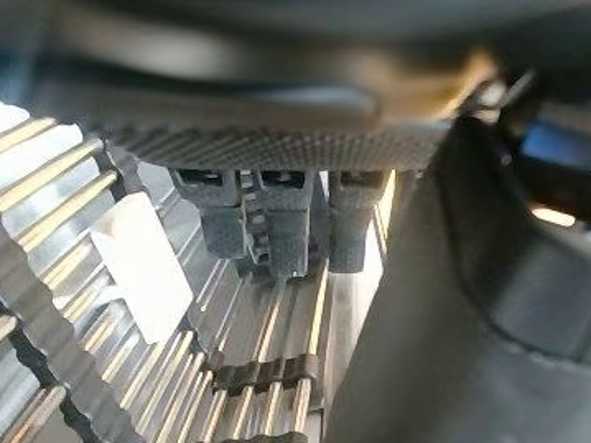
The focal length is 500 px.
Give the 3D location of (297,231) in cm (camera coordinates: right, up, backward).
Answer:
(0.0, -0.3, -13.9)

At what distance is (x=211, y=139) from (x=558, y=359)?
6.1 centimetres

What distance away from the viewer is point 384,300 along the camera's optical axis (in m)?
0.060

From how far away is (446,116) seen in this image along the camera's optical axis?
6.3 centimetres

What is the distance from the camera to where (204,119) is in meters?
0.068

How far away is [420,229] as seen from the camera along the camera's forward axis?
0.055 m

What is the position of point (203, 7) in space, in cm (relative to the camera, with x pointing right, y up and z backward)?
(-0.8, 1.9, -5.0)

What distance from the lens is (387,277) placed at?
60 mm

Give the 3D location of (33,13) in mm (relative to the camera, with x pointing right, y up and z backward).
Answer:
(-24, 19, -53)

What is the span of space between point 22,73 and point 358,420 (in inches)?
2.18

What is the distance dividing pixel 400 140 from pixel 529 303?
39mm

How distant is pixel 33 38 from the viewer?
5.6 centimetres

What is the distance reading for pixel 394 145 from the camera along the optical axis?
0.080m

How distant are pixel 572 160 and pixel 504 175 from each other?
0.011 m

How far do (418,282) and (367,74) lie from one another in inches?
0.89

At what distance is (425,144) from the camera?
3.09 inches

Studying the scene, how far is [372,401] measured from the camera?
59 millimetres
